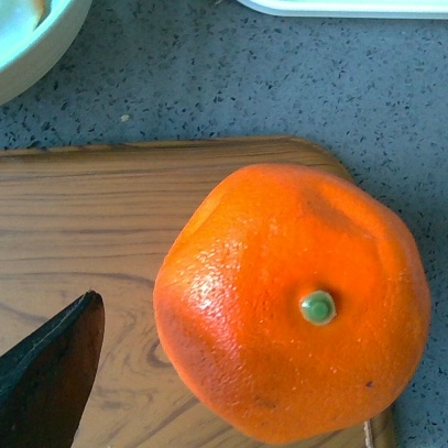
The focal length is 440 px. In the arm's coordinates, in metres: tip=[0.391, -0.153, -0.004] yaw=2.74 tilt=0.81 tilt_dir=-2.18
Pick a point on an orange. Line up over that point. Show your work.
Orange: at (293, 302)
Going straight down, the gripper lands at: (275, 308)
Error right in the image ≈ 0.004 m
Error up in the image ≈ 0.002 m
Image right, in the arm's axes = (cos(yaw), sin(yaw)) = (cos(2.74), sin(2.74)) = (-0.920, 0.391)
Image up, in the arm's axes = (-sin(yaw), cos(yaw)) = (-0.391, -0.920)
Move = error right · image right + error up · image up = 0.004 · (-0.920, 0.391) + 0.002 · (-0.391, -0.920) = (-0.004, 0.000) m
Goal = tip + move = (0.391, -0.153) + (-0.004, 0.000) = (0.387, -0.153) m
Distance to move = √((-0.004)² + 0.000²) = 0.004 m
Lined up before moving (within 0.02 m)? 0.004 < 0.02, so yes
